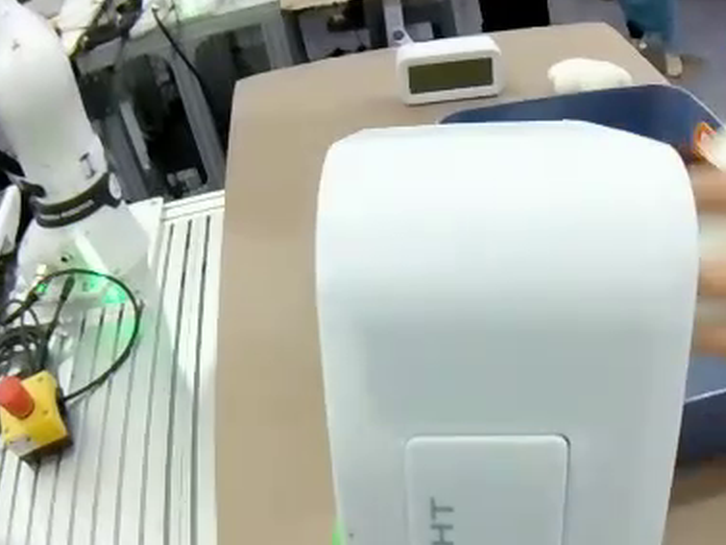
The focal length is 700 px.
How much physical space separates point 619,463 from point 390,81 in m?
0.942

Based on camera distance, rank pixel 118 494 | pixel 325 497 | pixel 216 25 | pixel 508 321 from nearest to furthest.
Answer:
pixel 508 321
pixel 325 497
pixel 118 494
pixel 216 25

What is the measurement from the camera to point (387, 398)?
0.081 meters

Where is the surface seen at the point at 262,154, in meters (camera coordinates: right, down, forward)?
(-0.129, -0.150, 0.877)

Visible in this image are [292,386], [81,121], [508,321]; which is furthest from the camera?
[81,121]

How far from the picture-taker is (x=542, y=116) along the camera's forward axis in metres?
0.697

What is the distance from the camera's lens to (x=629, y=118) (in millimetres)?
700

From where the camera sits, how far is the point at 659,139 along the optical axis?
0.704 meters

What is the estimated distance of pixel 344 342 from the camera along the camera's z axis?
8.0cm

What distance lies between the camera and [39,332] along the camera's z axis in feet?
2.891

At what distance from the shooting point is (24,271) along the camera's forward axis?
96.4 cm

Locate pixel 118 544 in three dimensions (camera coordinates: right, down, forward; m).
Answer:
(-0.261, 0.271, 0.656)

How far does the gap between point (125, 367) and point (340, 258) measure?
82.9 cm

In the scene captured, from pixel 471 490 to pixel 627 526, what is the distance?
0.84 inches

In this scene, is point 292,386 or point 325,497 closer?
point 325,497

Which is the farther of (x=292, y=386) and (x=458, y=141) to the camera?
(x=292, y=386)

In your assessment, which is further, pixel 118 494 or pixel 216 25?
pixel 216 25

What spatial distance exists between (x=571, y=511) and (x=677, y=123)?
699mm

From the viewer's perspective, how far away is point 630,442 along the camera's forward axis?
0.257 feet

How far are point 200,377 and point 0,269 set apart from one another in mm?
494

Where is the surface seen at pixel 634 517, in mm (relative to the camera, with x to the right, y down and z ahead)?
(35, 31, 81)

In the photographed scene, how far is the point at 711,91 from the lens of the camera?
7.707ft

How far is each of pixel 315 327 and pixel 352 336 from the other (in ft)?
1.818
